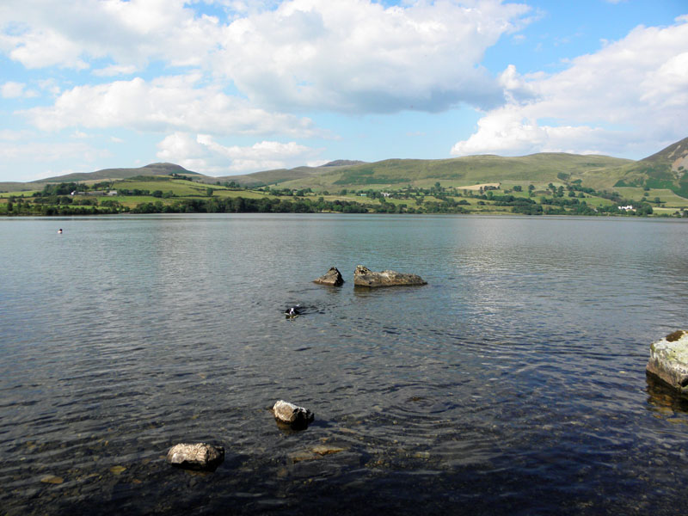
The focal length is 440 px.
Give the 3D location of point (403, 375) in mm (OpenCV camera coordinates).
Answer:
(2290, 4498, 16812)

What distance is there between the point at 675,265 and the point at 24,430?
63626mm

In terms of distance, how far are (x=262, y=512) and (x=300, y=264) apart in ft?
136

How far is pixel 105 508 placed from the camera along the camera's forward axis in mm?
9438

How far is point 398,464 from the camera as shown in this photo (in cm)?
1104

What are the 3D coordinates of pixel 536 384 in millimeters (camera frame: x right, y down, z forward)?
(7016, 4631, 16016)

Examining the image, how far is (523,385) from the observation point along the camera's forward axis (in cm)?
1594

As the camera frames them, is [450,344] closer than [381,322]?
Yes

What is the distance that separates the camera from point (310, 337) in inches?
863

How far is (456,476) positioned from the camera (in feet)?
34.8

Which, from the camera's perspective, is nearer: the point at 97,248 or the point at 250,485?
the point at 250,485

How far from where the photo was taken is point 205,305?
28875 millimetres

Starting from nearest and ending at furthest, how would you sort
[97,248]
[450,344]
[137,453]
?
1. [137,453]
2. [450,344]
3. [97,248]

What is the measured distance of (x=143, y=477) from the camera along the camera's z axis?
10453 mm

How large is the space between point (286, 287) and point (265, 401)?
71.5 feet

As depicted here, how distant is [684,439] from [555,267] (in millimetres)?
39833

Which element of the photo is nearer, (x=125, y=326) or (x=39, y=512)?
(x=39, y=512)

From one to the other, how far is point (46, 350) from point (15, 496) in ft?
37.6

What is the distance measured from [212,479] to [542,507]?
7.47m

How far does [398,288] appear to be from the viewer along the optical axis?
3588cm

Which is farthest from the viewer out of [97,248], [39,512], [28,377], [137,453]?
[97,248]

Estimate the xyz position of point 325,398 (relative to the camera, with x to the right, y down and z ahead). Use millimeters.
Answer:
(-622, 4732, 14766)

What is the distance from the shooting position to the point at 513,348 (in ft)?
66.3
